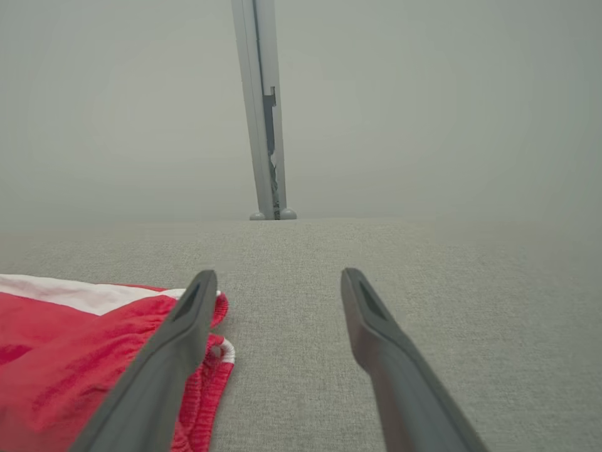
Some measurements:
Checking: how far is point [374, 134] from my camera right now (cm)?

about 66.6 cm

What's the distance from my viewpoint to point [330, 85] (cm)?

about 62.4 cm

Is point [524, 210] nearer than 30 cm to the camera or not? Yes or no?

no

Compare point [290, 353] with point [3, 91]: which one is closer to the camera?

point [290, 353]

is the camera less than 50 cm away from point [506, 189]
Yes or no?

no

